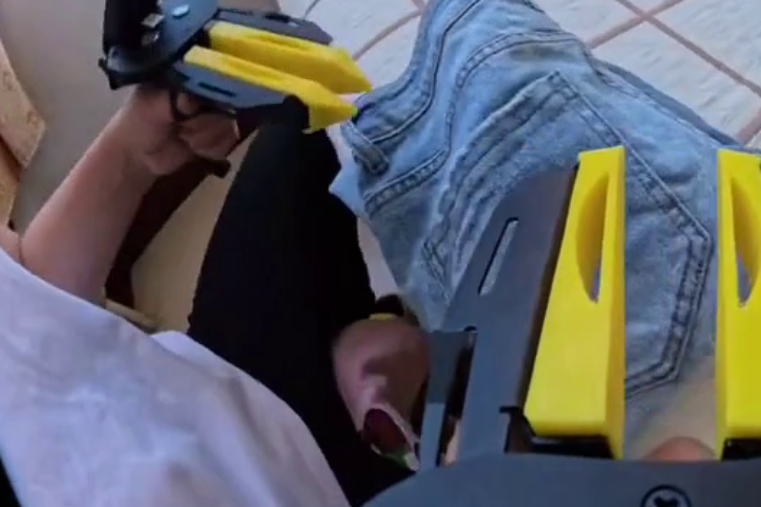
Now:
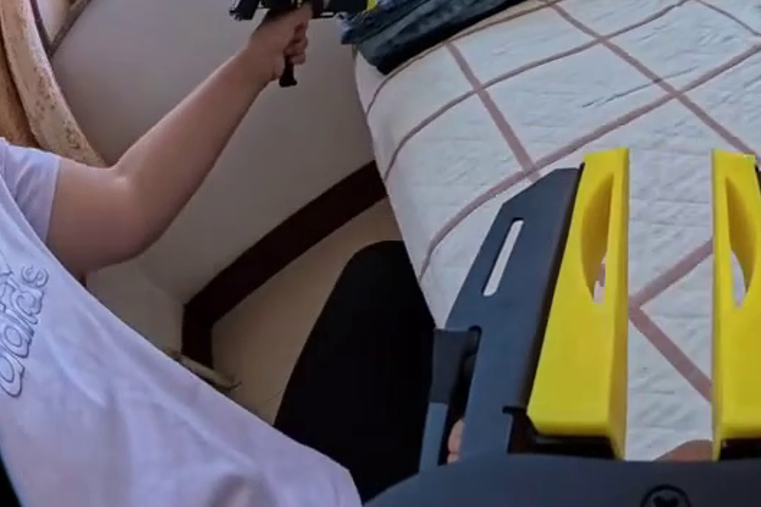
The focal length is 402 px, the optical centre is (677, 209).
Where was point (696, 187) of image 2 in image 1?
[571, 20]
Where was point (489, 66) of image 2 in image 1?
out of view
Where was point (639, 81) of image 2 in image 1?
out of view
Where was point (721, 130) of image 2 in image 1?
out of view
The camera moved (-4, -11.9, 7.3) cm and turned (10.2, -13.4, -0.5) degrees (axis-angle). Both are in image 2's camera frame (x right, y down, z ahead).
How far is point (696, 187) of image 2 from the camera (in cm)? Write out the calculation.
In image 1: (571, 20)
Lens distortion: too large to triangulate
Estimated depth ≈ 38.5 cm
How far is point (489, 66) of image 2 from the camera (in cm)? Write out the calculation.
In image 1: out of view, so can't triangulate
Estimated depth ≈ 52.0 cm
